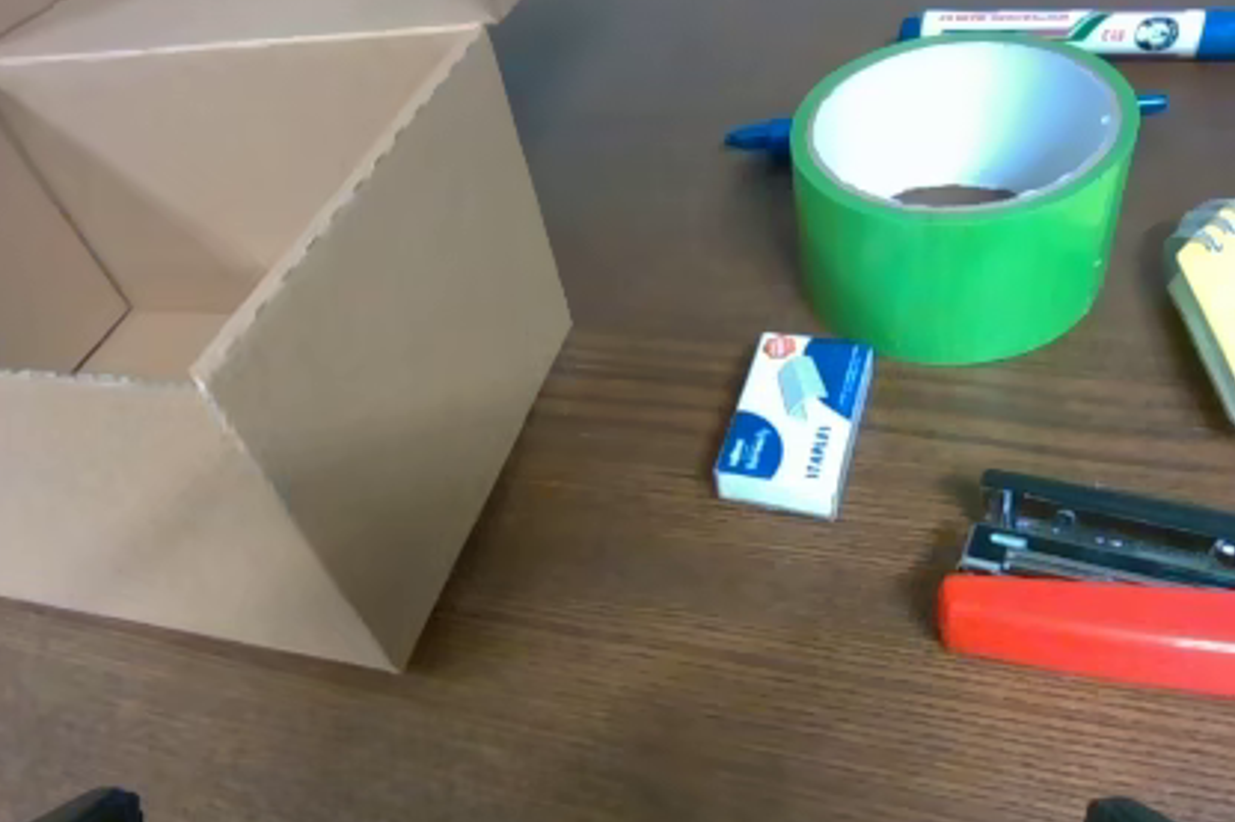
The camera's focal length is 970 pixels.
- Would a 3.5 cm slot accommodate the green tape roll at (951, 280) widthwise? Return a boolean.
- False
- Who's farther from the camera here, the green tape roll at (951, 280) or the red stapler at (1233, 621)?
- The green tape roll
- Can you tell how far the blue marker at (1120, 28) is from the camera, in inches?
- 13.1 in
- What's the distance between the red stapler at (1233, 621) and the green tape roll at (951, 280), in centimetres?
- 10.7 cm
